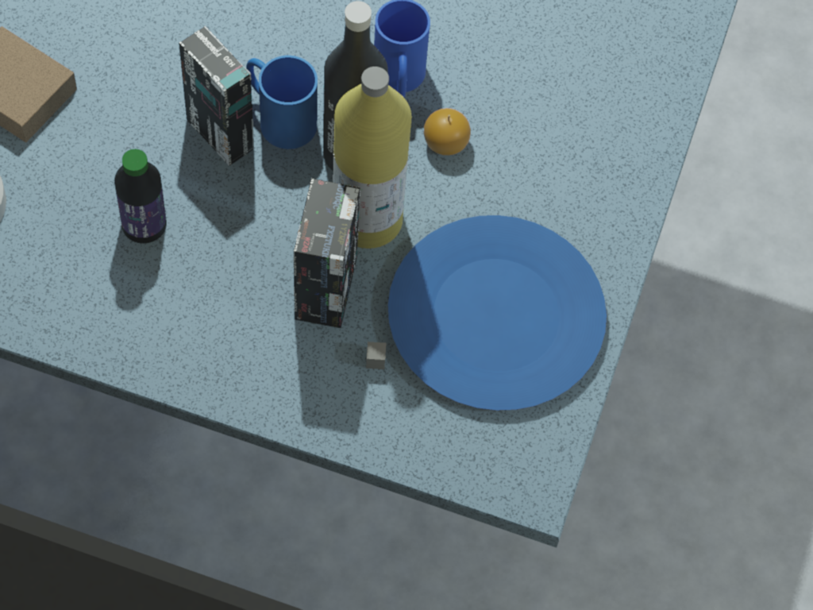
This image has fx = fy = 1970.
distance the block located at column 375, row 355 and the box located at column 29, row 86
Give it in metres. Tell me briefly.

~0.57 meters

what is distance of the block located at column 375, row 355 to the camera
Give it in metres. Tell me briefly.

The camera is 2.34 meters from the block located at column 375, row 355.

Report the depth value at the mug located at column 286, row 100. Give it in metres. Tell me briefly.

The depth is 2.52 meters.

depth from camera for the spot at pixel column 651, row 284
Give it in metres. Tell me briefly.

Somewhere near 3.13 meters.

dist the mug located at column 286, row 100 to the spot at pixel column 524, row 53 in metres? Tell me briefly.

roughly 0.32 meters

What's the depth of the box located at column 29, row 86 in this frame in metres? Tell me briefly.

It's roughly 2.48 meters from the lens.

